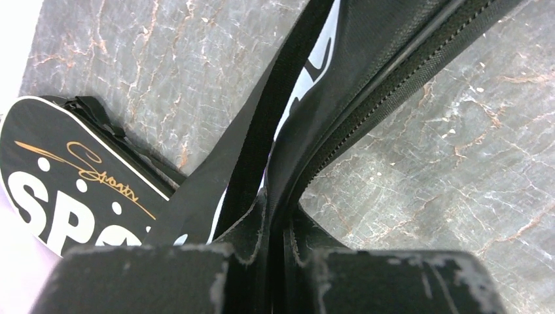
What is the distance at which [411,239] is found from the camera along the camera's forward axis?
0.765 feet

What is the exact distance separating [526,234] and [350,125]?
0.632 feet

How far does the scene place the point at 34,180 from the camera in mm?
419

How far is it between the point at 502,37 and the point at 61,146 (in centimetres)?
49.0

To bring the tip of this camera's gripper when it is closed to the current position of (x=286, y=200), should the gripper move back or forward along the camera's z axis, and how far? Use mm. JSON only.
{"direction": "back", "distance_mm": 48}

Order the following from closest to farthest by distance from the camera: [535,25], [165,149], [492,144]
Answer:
[535,25], [492,144], [165,149]

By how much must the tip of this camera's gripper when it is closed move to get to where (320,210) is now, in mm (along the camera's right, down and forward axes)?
(38, 30, 113)

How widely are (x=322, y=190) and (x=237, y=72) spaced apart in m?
0.133

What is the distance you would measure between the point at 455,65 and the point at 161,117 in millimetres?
284

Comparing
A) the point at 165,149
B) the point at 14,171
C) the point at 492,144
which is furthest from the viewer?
the point at 14,171

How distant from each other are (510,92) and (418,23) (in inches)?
5.90

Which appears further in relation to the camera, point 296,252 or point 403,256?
point 296,252

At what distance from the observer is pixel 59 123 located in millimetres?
366

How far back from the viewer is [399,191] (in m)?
0.227

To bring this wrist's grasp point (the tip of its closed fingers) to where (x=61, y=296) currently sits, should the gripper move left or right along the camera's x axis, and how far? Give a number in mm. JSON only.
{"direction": "left", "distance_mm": 22}

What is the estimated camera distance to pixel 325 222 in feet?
0.866

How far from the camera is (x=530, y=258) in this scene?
7.88 inches

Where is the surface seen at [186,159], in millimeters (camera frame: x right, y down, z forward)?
(-107, 2, 318)

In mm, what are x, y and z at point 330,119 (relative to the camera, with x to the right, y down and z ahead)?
(15, -12, 90)

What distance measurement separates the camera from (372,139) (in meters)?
0.225

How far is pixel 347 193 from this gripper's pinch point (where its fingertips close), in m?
0.114

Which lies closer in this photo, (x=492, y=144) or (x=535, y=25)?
(x=535, y=25)

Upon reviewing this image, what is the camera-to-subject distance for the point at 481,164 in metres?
0.197

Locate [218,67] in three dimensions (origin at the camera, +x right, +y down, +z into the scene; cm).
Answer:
(-6.0, -8.5, 26.8)

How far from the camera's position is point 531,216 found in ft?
0.633

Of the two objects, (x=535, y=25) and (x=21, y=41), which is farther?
(x=21, y=41)

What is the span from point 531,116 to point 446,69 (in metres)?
0.060
